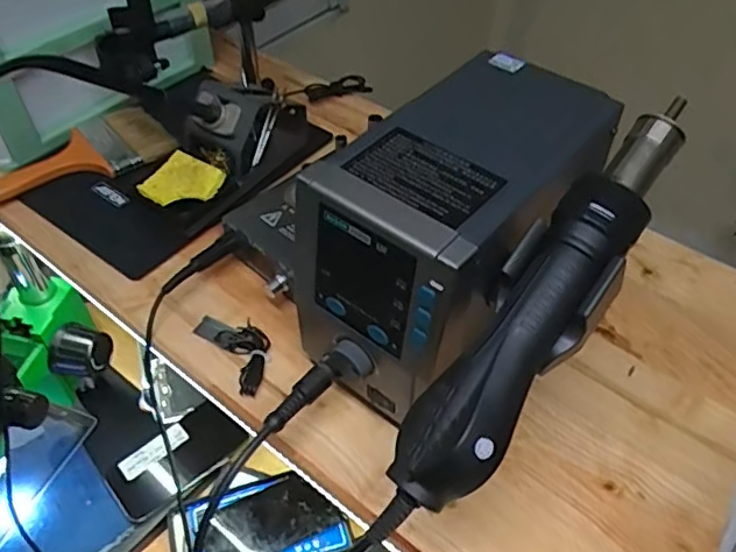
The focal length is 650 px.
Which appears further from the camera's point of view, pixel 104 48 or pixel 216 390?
pixel 104 48

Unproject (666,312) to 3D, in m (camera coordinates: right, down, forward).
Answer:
(0.226, 0.028, 0.491)

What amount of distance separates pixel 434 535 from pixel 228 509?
341 mm

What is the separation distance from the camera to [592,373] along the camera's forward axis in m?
0.456

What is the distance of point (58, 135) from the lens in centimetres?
58.8

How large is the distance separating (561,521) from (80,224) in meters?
0.437

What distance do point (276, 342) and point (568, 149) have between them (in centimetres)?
24.4

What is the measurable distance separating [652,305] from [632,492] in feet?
0.514

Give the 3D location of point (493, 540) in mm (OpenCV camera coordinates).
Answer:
(73, 155, 380)

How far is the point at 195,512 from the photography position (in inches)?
25.58

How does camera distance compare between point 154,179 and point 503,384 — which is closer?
point 503,384

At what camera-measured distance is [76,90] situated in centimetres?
59.1

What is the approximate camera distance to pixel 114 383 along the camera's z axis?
2.442ft

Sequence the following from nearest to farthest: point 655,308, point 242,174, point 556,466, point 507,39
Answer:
1. point 556,466
2. point 655,308
3. point 242,174
4. point 507,39

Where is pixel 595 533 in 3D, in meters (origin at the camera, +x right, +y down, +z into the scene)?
(0.134, 0.152, 0.383)

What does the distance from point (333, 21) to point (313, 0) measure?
96 mm

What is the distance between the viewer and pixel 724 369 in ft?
1.493

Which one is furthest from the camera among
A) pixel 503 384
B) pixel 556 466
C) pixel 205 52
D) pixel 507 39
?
pixel 507 39

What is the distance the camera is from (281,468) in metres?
0.700

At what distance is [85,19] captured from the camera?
52.7cm

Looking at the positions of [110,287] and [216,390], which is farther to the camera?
[110,287]

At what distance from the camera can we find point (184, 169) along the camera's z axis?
21.31 inches

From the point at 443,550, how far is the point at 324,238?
19.3cm
